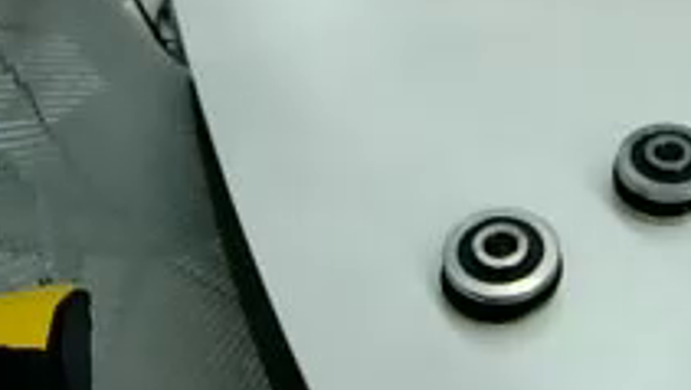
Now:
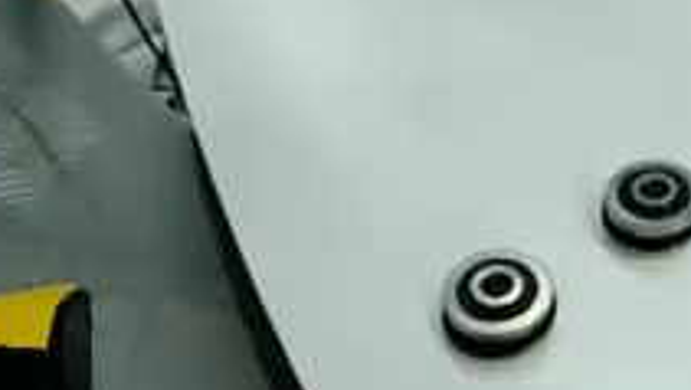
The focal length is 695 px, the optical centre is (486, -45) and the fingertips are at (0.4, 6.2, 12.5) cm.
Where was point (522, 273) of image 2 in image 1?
[527, 234]
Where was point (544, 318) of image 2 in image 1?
[549, 283]
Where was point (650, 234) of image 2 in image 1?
[662, 199]
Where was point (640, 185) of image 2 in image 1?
[654, 147]
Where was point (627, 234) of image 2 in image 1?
[638, 198]
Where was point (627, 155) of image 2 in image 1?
[640, 118]
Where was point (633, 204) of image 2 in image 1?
[646, 167]
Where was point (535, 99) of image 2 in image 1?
[545, 60]
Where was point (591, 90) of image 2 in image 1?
[602, 52]
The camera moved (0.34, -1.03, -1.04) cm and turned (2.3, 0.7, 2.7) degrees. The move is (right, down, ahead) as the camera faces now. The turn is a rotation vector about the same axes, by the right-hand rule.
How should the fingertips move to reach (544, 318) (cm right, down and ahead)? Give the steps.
Match in image 1: (549, 283)
Lens distortion: significant, but it mostly cancels in the depth
Without the rotation = (549, 283) rotated by (-2.3, -0.7, -2.7) degrees = (558, 314)
Parallax in x = 558 - 544 = 14 px
Pixels from centre = 558 - 486 = 72 px
Depth = (focal length × move right - pixels from centre × move ahead) / parallax = (695 × 0.34 - 72 × (-1.04)) / 14 = (236.3 - (-74.88)) / 14 = 311.18 / 14 = 22.2 cm
Right of the camera ≈ 2.1 cm
Down from the camera ≈ 12.9 cm
Offset = (right, down, depth) - fingertips = (2.1, 12.9, 22.2) - (0.4, 6.2, 12.5) = (1.7, 6.7, 9.7) cm
Would the fingertips close on that exact spot? no
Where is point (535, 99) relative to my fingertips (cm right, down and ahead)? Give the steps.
Match in image 1: (545, 60)
Lens distortion: too large to triangulate
Depth ≈ 37.1 cm
Right of the camera = (x - centre x) × depth / focal length = (535 - 486) × 37.1 / 695 = 2.6 cm
Down from the camera = (y - centre y) × depth / focal length = (99 - (-45)) × 37.1 / 695 = 7.7 cm
Offset = (right, down, depth) - fingertips = (2.6, 7.7, 37.1) - (0.4, 6.2, 12.5) = (2.2, 1.5, 24.6) cm
Would the fingertips close on that exact spot? no
